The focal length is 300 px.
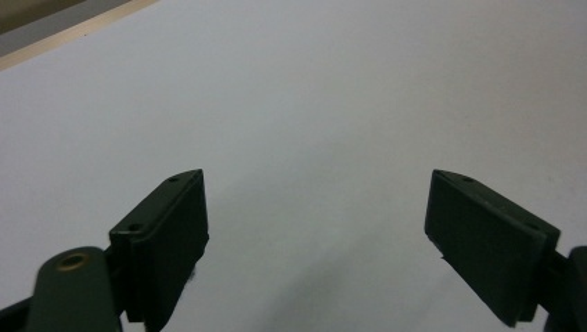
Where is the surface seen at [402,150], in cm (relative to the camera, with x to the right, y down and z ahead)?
(6.6, -1.0, 18.2)

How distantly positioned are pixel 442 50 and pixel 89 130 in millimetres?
282

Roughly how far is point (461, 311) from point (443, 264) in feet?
0.067

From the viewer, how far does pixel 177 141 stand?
0.211m

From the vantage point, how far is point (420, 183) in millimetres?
167

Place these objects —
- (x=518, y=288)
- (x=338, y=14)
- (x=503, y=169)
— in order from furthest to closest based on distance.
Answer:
(x=338, y=14) → (x=503, y=169) → (x=518, y=288)

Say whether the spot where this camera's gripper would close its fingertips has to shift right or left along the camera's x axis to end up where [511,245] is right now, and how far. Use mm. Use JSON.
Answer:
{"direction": "right", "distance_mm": 43}

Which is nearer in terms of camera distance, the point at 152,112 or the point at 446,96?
the point at 446,96

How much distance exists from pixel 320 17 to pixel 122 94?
0.634 ft

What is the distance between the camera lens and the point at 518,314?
72 millimetres

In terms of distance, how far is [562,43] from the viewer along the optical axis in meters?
0.222

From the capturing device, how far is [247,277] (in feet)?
0.486

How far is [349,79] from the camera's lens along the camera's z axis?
0.747 feet

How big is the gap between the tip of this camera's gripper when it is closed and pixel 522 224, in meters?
0.062

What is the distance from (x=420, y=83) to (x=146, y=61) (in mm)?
242

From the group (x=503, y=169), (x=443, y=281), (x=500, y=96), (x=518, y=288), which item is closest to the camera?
(x=518, y=288)

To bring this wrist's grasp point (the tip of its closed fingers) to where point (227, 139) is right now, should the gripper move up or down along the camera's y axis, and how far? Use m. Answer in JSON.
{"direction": "up", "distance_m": 0.026}

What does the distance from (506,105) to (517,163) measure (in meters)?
0.047

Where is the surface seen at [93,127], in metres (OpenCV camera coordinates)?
(-0.155, -0.030, 0.231)

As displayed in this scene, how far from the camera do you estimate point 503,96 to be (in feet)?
0.652

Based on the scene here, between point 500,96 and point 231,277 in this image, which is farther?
point 500,96

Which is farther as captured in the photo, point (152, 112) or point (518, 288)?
point (152, 112)

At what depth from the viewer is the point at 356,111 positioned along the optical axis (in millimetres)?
207

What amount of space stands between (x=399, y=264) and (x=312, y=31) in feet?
0.718

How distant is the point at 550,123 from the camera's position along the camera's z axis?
0.180 m

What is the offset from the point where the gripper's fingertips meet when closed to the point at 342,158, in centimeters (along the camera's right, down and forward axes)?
(2.0, -1.2, 7.1)

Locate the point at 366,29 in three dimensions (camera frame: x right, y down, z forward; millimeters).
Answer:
(64, -121, 266)
